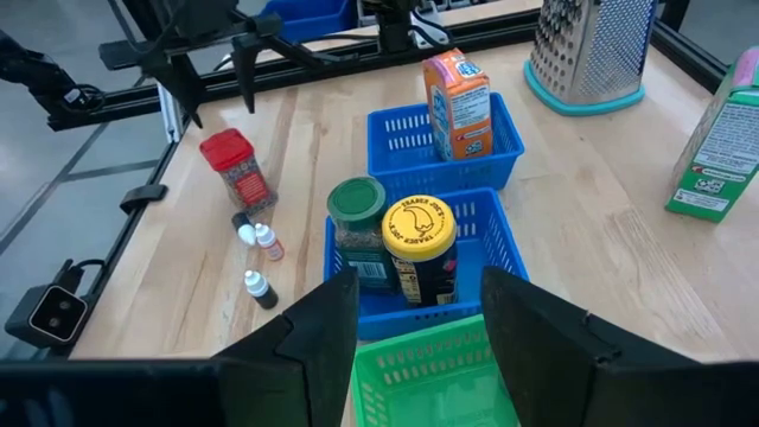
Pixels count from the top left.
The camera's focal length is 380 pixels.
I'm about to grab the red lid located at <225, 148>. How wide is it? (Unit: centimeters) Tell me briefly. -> 4.6 centimeters, roughly.
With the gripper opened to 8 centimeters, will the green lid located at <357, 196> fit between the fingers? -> Yes.
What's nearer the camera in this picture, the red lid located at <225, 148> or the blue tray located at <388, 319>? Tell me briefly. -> I'd say the blue tray.
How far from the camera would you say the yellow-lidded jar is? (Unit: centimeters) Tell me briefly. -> Estimated at 25.7 centimeters.
